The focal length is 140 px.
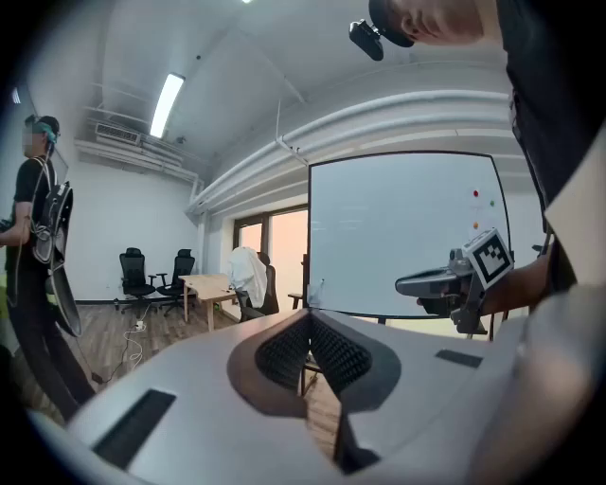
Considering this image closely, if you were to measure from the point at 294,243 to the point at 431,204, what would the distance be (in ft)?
5.226

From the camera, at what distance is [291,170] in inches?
56.94

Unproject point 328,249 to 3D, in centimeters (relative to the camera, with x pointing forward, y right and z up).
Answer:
(79.6, 12.3, -4.6)

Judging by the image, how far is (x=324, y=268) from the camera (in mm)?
796

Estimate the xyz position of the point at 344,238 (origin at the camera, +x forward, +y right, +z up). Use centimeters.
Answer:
(76.7, 20.7, 1.7)

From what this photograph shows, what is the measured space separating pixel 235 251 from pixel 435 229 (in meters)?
1.532

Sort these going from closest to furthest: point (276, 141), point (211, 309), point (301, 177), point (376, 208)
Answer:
point (376, 208) < point (276, 141) < point (211, 309) < point (301, 177)

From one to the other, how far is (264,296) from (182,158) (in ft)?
10.611

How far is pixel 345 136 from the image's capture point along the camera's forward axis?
96.3 cm

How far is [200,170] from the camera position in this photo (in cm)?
257.4

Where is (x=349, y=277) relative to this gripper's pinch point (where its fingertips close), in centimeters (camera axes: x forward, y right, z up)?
(62.7, 22.6, -13.8)

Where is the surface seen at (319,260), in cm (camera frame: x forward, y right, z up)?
(81.1, 7.6, -10.7)

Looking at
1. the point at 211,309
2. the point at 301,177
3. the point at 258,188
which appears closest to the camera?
the point at 211,309

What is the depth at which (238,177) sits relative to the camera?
1.704 metres

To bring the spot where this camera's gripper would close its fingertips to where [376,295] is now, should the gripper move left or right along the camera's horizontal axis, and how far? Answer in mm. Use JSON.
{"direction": "right", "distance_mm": 356}

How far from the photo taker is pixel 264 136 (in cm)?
185.7

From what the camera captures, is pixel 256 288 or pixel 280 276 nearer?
pixel 256 288

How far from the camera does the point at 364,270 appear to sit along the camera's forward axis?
712mm

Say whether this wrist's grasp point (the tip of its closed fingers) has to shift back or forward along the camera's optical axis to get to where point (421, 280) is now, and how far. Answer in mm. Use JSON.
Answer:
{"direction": "forward", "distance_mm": 80}

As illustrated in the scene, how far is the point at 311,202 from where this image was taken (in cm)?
85.9

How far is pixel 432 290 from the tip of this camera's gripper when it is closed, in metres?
0.196

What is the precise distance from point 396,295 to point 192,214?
367.8cm

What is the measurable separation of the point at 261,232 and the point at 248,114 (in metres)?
1.925

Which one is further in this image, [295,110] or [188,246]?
[188,246]

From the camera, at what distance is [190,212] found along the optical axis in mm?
2602

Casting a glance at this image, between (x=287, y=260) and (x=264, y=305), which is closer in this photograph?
(x=264, y=305)

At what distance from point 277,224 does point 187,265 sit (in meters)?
1.927
